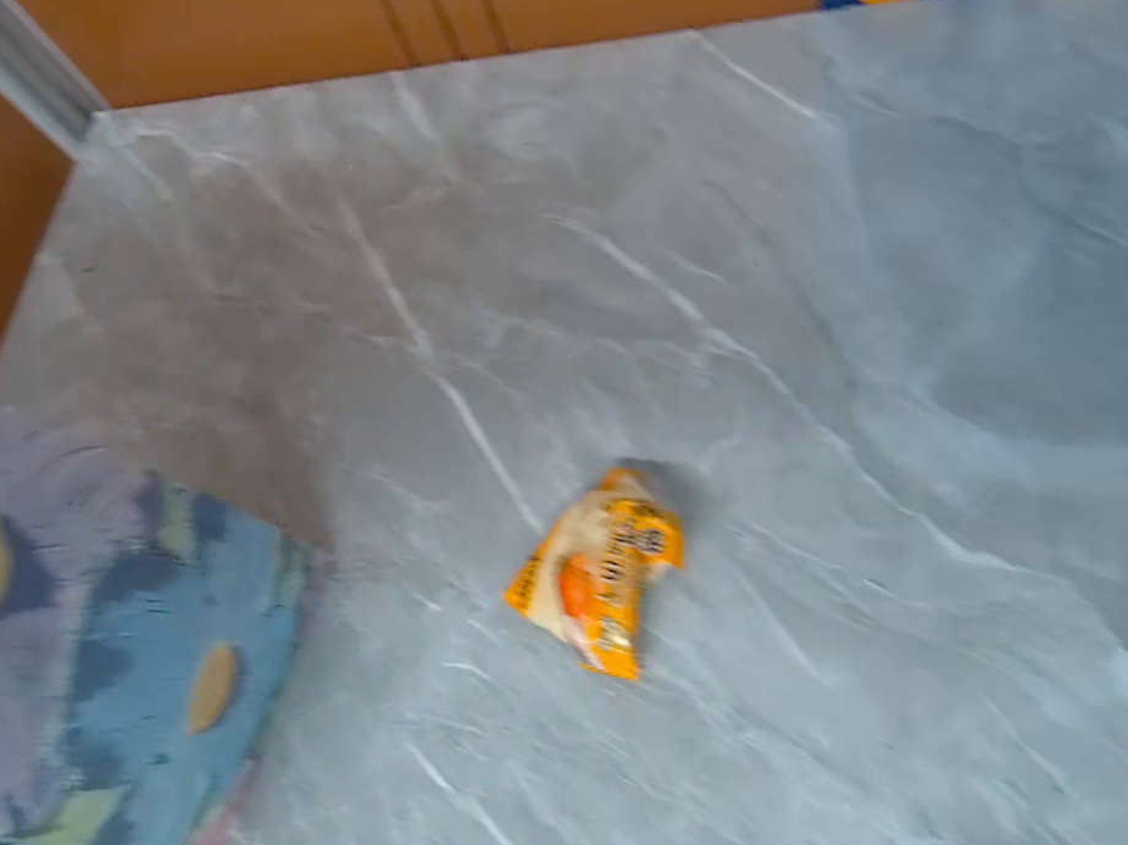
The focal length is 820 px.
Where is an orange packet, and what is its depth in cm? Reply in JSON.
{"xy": [611, 544], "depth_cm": 37.9}
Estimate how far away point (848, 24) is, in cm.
46.2
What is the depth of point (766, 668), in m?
0.363
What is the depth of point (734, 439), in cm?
40.4
